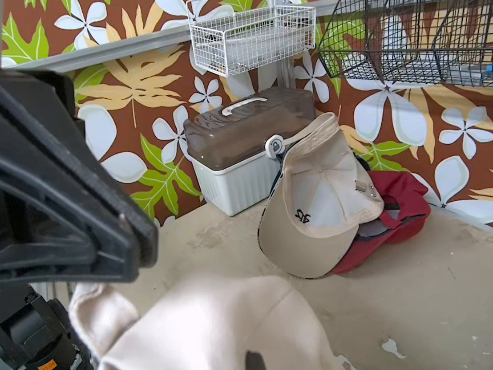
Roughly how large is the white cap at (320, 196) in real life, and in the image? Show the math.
Real size ~ 24.5 cm
Endpoints: (267, 257), (355, 158)
Size in the image = sqrt((355 - 267)**2 + (257 - 158)**2) = 132 px
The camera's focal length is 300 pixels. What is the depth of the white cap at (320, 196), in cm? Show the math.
Distance = focal length * real size / size in the image = 300 * 24.5 / 132 = 55.7 cm
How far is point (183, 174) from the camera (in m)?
0.849
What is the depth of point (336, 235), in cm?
56.4
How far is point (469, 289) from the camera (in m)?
0.476
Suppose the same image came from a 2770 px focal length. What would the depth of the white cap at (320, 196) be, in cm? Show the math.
Distance = focal length * real size / size in the image = 2770 * 24.5 / 132 = 514.1 cm
